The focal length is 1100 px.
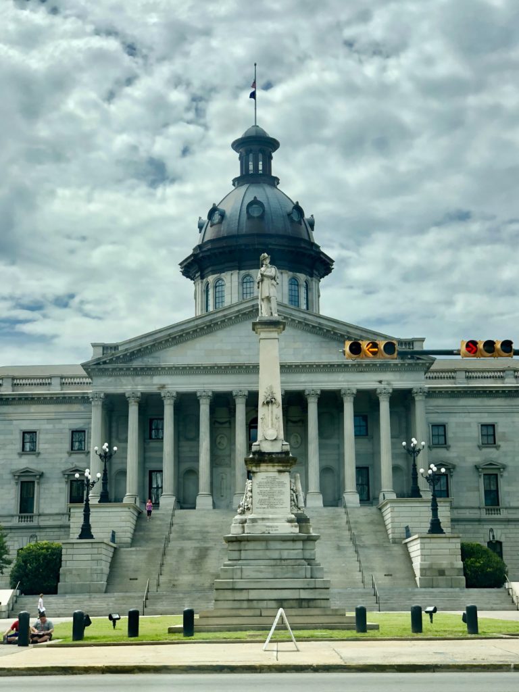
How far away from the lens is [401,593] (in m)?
49.8

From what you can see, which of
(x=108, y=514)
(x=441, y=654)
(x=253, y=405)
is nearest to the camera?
(x=441, y=654)

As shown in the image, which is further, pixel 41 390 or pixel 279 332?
pixel 41 390

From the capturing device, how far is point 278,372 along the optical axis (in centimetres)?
3516

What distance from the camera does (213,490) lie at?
2931 inches

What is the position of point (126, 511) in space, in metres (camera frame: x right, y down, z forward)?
(-7.63, 9.53, 62.97)

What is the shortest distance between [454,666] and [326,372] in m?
49.6

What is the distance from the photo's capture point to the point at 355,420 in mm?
76062

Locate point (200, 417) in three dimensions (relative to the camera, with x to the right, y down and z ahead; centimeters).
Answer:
(-387, 471, 7175)

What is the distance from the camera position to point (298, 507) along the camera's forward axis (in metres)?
34.3

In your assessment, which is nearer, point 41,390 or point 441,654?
point 441,654

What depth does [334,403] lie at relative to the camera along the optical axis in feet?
247

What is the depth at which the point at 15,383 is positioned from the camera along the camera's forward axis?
78688 mm

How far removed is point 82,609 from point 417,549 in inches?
688

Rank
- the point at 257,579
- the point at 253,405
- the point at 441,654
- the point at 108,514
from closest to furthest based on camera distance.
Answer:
the point at 441,654 → the point at 257,579 → the point at 108,514 → the point at 253,405

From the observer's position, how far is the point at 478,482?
2992 inches

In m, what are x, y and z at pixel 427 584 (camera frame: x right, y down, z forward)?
(8.21, 11.68, 53.59)

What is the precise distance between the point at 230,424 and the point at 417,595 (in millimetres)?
28584

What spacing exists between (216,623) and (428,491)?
4092cm

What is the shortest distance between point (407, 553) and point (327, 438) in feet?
59.3

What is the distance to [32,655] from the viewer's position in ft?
84.9

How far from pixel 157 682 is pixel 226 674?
211cm

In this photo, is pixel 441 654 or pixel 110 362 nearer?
pixel 441 654
